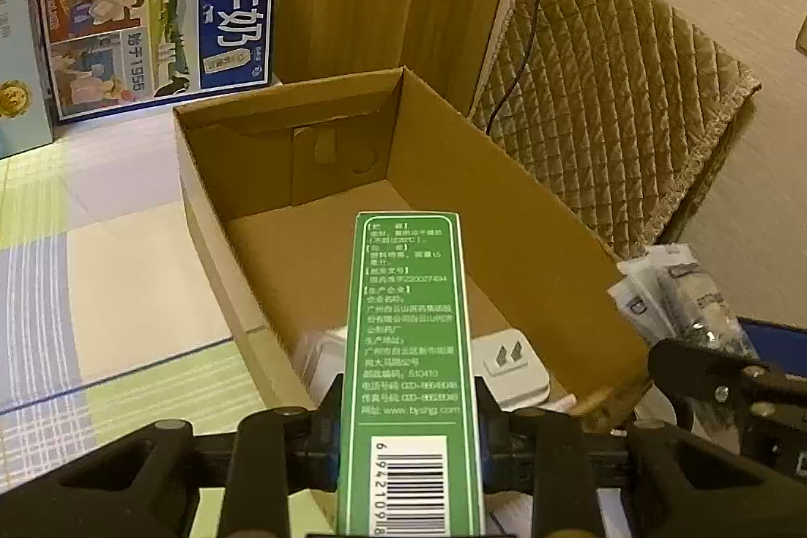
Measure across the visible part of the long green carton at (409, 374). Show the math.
Physical size ≈ 2.9 cm
Edge pixels: (344, 374), (473, 374)
Size in pixels = 473 − 344 = 129 px
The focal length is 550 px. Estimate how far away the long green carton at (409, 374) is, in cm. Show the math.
Depth = focal length × physical size ÷ size in pixels = 550 × 2.9 ÷ 129 = 12.4 cm
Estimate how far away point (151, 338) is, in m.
0.389
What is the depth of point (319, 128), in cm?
46.9
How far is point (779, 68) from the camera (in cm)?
56.5
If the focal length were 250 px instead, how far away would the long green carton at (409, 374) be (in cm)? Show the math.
Depth = focal length × physical size ÷ size in pixels = 250 × 2.9 ÷ 129 = 5.6 cm
